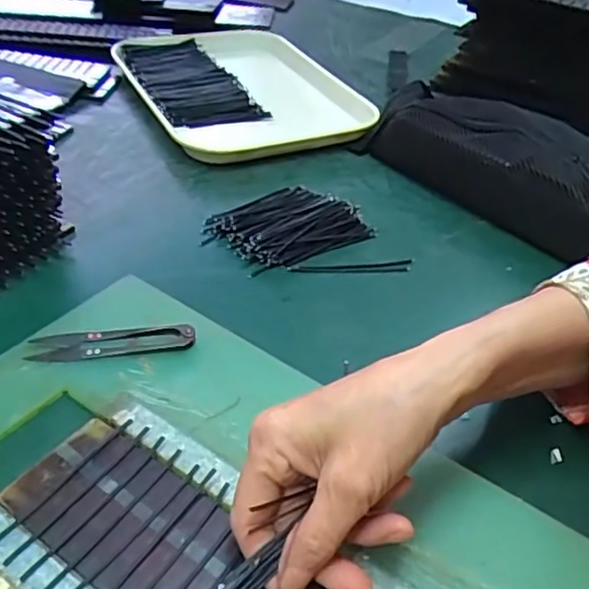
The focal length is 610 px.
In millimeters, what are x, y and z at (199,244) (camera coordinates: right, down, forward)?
(-76, -40, 489)

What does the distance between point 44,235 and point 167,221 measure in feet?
0.329

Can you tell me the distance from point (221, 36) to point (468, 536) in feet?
2.170

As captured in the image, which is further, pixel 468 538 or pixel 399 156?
pixel 399 156

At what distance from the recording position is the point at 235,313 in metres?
0.427

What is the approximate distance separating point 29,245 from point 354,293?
236 mm

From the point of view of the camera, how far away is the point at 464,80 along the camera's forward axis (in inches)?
27.48

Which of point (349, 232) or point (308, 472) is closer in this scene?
point (308, 472)

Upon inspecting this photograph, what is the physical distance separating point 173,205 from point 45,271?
5.03 inches

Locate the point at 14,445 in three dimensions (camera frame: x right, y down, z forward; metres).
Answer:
(-0.151, 0.081, 0.330)

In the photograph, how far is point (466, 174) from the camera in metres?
0.544

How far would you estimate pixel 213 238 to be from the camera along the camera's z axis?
493 mm

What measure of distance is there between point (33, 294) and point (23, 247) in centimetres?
3.5

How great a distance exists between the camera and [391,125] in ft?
1.985

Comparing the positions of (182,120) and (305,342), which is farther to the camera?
(182,120)

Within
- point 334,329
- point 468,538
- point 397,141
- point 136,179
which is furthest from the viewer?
point 397,141

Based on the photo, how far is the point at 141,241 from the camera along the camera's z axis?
476 millimetres

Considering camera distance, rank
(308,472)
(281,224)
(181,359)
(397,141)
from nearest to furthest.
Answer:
(308,472) < (181,359) < (281,224) < (397,141)

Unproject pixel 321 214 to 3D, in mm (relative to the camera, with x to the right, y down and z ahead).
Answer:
(23, -67, 513)

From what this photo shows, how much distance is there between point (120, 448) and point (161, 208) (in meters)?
0.241

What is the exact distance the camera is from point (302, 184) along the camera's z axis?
0.559 metres

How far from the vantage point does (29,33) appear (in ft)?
2.251

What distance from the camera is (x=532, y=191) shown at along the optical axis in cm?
50.9
